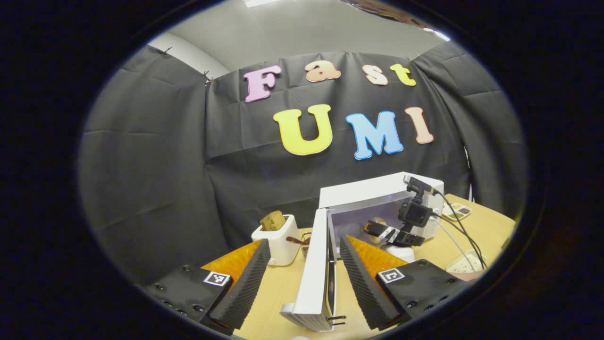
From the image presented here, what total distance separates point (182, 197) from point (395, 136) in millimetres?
1332

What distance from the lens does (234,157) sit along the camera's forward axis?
0.838 m

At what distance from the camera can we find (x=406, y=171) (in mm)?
835

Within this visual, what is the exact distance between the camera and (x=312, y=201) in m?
0.850

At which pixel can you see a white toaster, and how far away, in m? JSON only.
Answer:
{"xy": [279, 241], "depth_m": 0.460}

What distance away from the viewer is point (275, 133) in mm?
867

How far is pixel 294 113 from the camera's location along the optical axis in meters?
0.872

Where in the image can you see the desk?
(283,288)

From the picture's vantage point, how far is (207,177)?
0.788 m

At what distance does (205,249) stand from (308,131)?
0.984 m

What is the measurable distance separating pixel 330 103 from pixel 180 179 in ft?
3.339

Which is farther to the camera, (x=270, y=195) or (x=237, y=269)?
(x=270, y=195)

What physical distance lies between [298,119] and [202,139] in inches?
25.15

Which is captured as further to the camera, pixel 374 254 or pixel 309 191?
pixel 309 191

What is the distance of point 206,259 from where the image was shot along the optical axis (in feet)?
1.899

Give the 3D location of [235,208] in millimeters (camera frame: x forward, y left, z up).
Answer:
(839, 401, -255)

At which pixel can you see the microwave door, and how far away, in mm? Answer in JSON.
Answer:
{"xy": [315, 274], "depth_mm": 163}

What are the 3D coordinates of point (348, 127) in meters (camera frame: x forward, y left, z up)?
(0.863, -0.291, 0.308)

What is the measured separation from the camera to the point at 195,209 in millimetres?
644

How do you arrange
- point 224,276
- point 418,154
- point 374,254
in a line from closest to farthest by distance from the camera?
point 224,276 < point 374,254 < point 418,154
